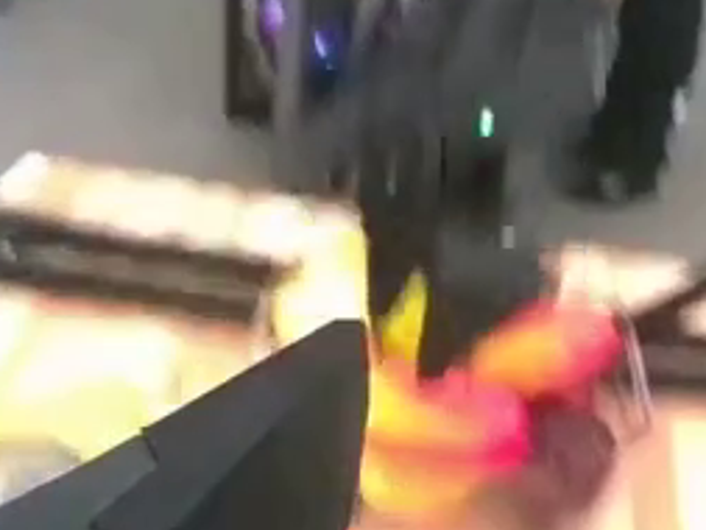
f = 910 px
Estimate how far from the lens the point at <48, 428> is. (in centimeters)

63.1 centimeters.

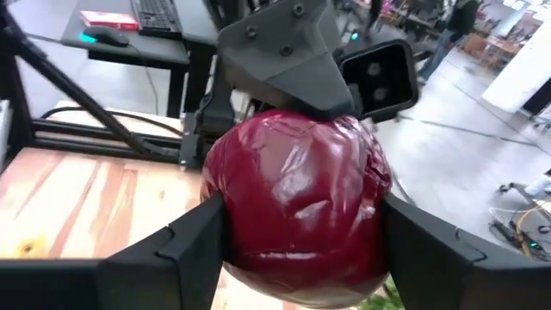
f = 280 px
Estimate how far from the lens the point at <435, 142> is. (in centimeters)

346.5 centimeters.

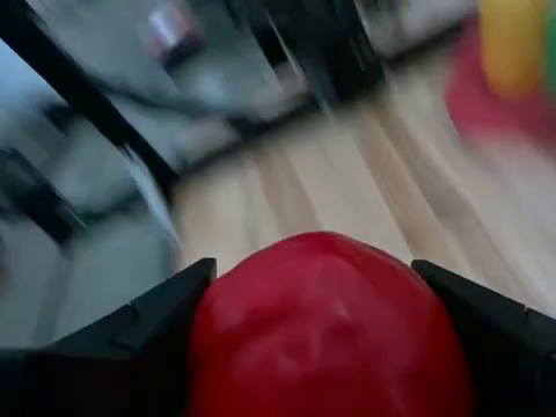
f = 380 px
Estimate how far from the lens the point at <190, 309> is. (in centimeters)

8.1 centimeters.

